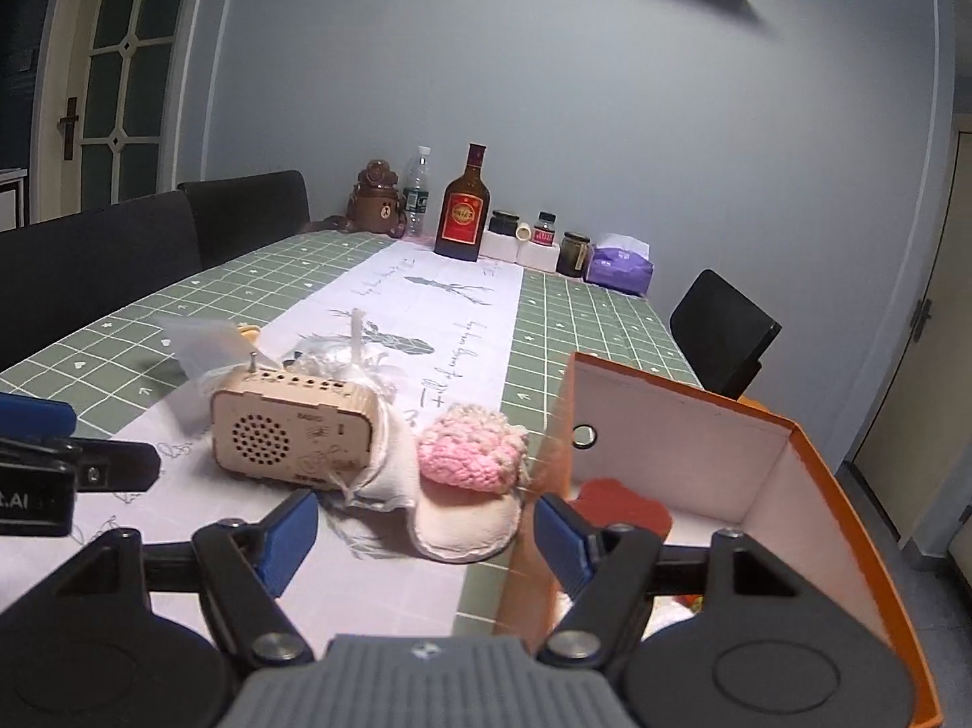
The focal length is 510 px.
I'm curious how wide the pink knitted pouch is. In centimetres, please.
My estimate is 8.0 cm.
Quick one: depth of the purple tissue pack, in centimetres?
It's about 107.2 cm away.
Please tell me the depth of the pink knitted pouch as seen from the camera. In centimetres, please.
Estimated at 36.4 cm.
